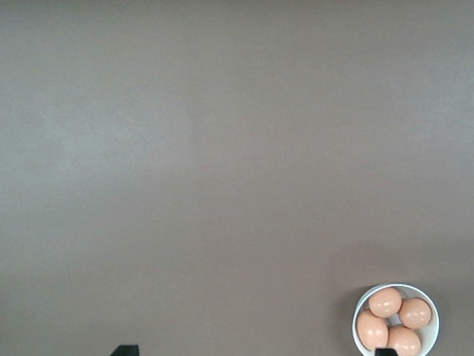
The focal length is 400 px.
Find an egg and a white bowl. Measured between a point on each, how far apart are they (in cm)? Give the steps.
Egg: pixel (385, 301), depth: about 53.5 cm
White bowl: pixel (427, 333), depth: about 54.6 cm
Difference in the image plane: about 7.6 cm
Depth difference = 54.6 - 53.5 = 1.1 cm
Distance = sqrt(difference in the image plane^2 + depth difference^2) = sqrt(7.6^2 + 1.1^2) = 7.7 cm
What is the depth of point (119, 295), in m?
0.578
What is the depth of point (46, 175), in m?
0.561
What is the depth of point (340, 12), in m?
0.544
